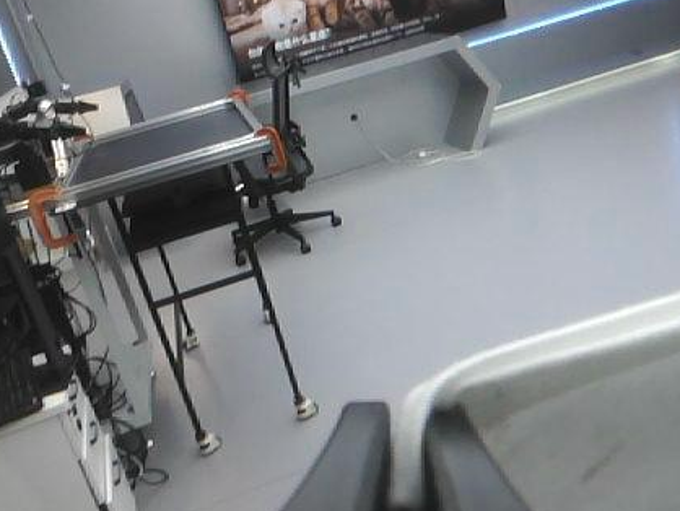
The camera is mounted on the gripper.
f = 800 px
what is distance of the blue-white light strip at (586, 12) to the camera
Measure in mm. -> 5207mm.
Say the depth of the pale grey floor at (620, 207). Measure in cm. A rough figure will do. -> The camera is 384cm from the pale grey floor at (620, 207).
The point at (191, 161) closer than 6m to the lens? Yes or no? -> yes
